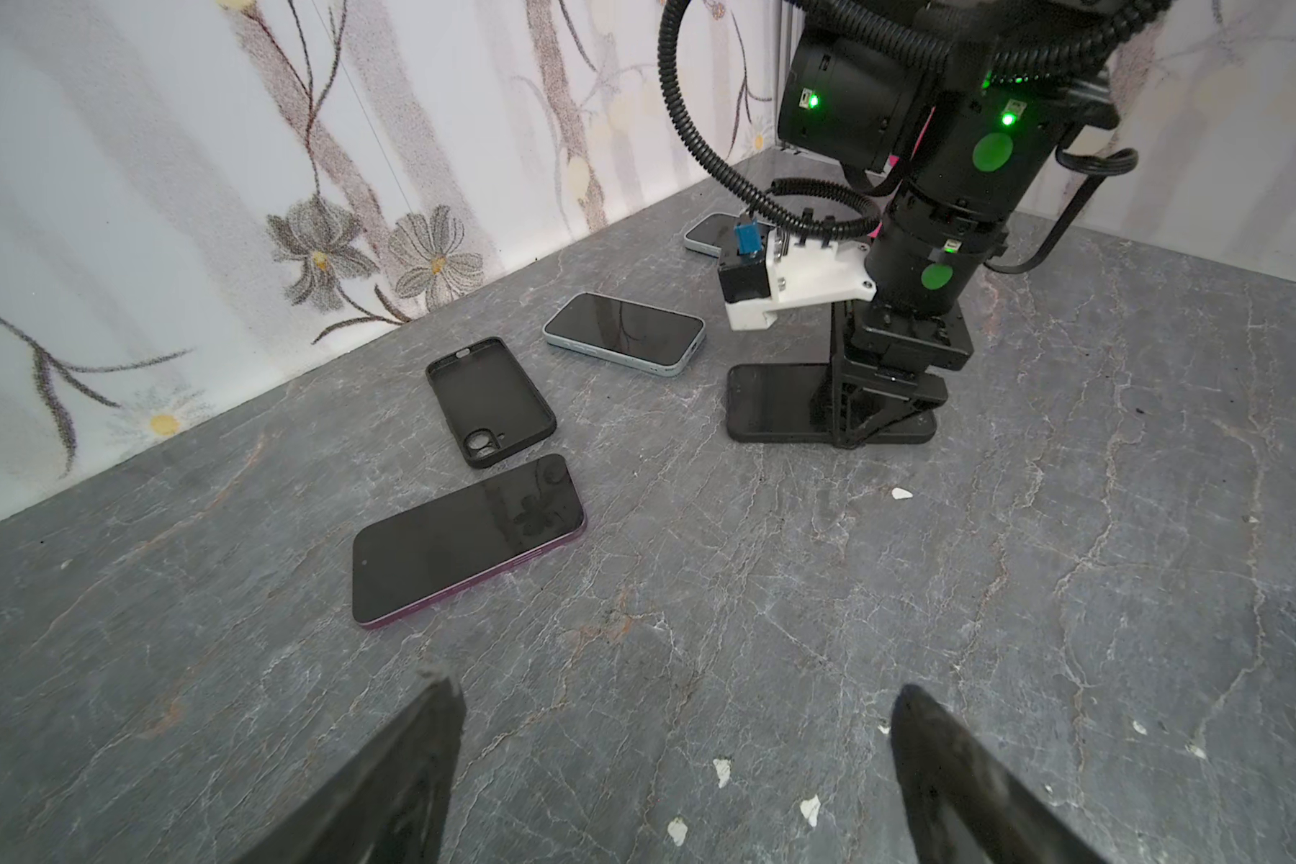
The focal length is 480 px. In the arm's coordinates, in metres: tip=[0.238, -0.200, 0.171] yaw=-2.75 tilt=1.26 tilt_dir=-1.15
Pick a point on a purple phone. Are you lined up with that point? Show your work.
Purple phone: at (455, 541)
Where the gripper would land if it went straight down: (708, 839)
Gap right in the picture ≈ -0.157 m
Gap up in the picture ≈ 0.146 m
Picture right, in the arm's axes = (cos(yaw), sin(yaw)) = (cos(-2.75), sin(-2.75)) = (-0.924, -0.382)
Picture up, in the arm's axes = (-sin(yaw), cos(yaw)) = (0.382, -0.924)
Move = gap right × picture right + gap up × picture up = -0.157 × (-0.924, -0.382) + 0.146 × (0.382, -0.924) = (0.201, -0.075) m
New position = tip + move = (0.238, -0.200) + (0.201, -0.075) = (0.439, -0.275) m
Distance to move = √(0.201² + (-0.075)²) = 0.215 m
Lined up (within 0.02 m)? 0.215 ≥ 0.02, so no
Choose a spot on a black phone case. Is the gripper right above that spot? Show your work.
Black phone case: at (498, 415)
Where the gripper would land if it went straight down: (708, 839)
Gap right in the picture ≈ -0.158 m
Gap up in the picture ≈ 0.262 m
Picture right, in the arm's axes = (cos(yaw), sin(yaw)) = (cos(-2.75), sin(-2.75)) = (-0.924, -0.382)
Picture up, in the arm's axes = (-sin(yaw), cos(yaw)) = (0.382, -0.924)
Move = gap right × picture right + gap up × picture up = -0.158 × (-0.924, -0.382) + 0.262 × (0.382, -0.924) = (0.246, -0.182) m
New position = tip + move = (0.238, -0.200) + (0.246, -0.182) = (0.484, -0.382) m
Distance to move = √(0.246² + (-0.182)²) = 0.306 m
Lined up (within 0.02 m)? 0.306 ≥ 0.02, so no
